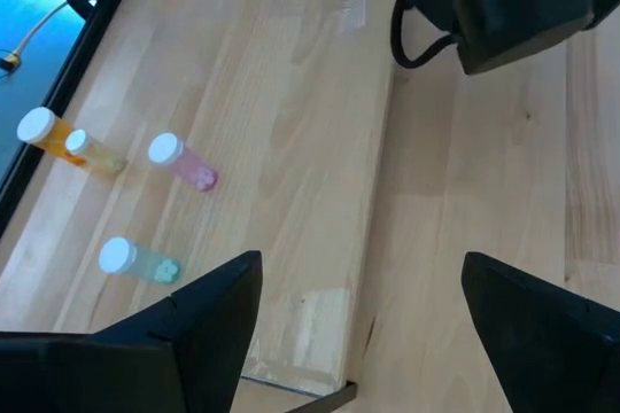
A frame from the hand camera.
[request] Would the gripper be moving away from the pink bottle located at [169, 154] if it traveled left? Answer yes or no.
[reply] No.
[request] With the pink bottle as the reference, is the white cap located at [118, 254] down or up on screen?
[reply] Down.
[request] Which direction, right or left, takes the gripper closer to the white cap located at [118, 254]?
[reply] Left.
